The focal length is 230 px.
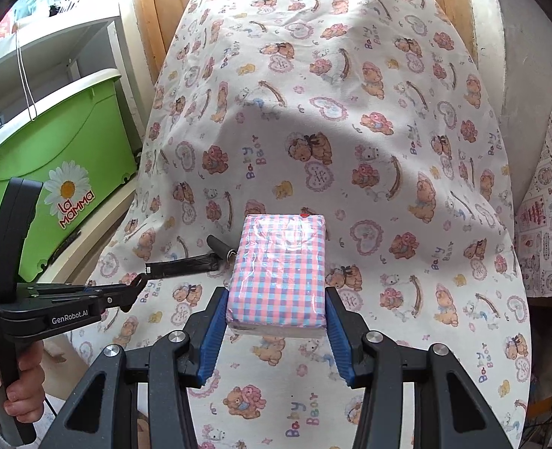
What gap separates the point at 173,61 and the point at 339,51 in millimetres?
285

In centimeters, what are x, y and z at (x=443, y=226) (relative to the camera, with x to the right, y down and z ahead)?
(15.9, 0.1, 17.8)

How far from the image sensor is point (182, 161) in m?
0.25

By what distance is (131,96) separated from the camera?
44.0cm

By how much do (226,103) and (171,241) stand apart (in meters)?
0.18

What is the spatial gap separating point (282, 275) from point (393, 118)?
7.05 inches

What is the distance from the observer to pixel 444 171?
0.20 metres

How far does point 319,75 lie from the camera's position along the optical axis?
0.19 meters

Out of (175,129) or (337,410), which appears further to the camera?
(175,129)

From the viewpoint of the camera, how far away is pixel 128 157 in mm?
453

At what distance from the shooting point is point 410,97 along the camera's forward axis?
190 mm

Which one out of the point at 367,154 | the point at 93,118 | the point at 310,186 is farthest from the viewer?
the point at 93,118

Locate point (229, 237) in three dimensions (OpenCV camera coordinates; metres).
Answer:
(-0.052, 0.014, 0.254)

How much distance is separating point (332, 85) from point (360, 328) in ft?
0.68

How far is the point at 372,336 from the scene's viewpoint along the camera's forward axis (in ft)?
0.23

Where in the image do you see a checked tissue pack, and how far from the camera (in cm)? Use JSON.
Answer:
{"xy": [280, 269], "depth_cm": 11.8}

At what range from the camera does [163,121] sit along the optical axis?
1.049 ft

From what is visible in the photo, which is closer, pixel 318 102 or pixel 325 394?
pixel 325 394
